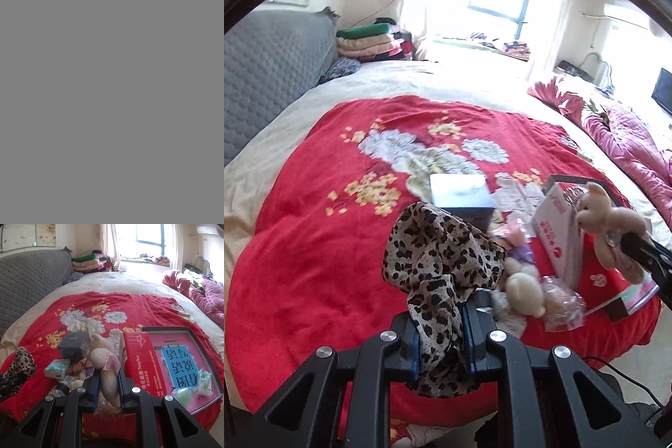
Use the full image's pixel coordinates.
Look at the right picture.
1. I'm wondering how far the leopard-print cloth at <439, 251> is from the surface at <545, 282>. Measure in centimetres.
Close to 19.0 centimetres.
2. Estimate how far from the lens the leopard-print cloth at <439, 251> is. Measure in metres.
Somewhere near 0.106 metres.
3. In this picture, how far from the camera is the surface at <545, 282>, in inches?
9.3 inches or so.
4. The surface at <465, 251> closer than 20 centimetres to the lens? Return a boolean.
True
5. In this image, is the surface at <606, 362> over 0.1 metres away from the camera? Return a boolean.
True
